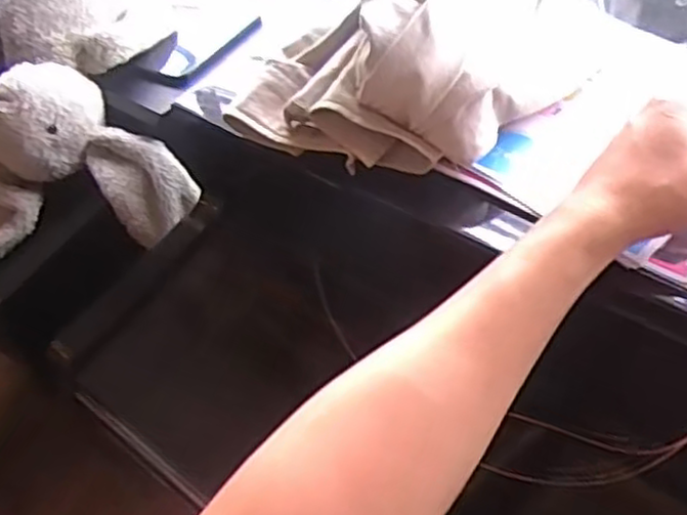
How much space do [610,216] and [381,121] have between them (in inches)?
6.71

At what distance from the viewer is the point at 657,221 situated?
1.281 ft

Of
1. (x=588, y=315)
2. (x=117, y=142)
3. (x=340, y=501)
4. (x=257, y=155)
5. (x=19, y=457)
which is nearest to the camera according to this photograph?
(x=340, y=501)

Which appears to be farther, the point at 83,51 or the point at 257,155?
the point at 83,51

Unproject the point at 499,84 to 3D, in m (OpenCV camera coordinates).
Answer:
(0.101, -0.113, 0.481)

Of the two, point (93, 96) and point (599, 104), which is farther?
point (93, 96)

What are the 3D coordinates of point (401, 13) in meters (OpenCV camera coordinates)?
(0.038, -0.158, 0.477)

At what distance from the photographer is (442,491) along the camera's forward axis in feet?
1.22

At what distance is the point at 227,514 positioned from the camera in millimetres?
341

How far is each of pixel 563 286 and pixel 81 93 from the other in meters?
0.55

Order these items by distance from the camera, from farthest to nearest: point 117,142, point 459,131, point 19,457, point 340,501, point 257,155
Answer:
point 19,457
point 117,142
point 257,155
point 459,131
point 340,501

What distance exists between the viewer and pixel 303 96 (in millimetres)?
506

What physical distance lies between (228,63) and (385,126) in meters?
0.34

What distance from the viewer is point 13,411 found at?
4.507 feet

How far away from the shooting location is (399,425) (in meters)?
0.35

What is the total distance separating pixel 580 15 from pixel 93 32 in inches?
19.38

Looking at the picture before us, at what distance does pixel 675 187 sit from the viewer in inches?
15.16

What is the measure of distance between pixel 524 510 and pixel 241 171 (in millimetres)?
353

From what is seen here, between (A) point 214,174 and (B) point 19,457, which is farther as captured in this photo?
(B) point 19,457

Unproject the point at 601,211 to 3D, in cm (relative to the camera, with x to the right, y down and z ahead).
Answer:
(13.1, -2.4, 38.3)

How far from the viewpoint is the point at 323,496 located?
338 mm

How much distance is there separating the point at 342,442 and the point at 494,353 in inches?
3.43

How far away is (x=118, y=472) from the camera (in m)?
1.29
